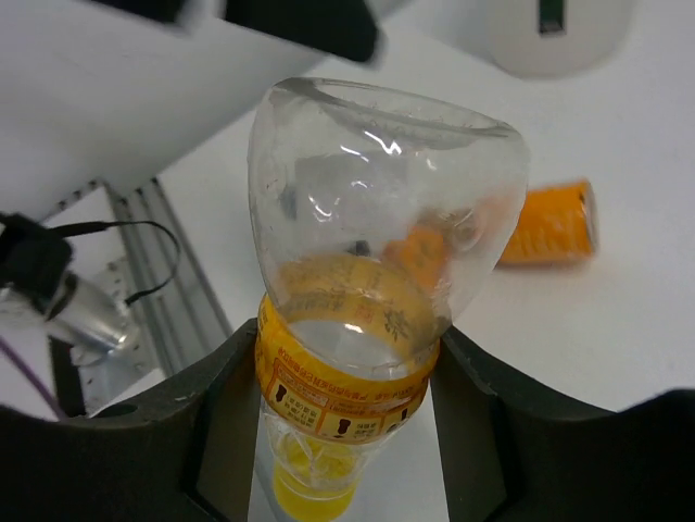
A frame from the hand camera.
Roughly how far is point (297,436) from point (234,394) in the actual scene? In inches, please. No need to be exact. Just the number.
1
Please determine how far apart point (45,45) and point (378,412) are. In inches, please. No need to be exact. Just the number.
29
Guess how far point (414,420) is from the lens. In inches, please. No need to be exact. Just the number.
13
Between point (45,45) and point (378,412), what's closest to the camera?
point (378,412)
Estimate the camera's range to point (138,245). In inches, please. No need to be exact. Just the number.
23
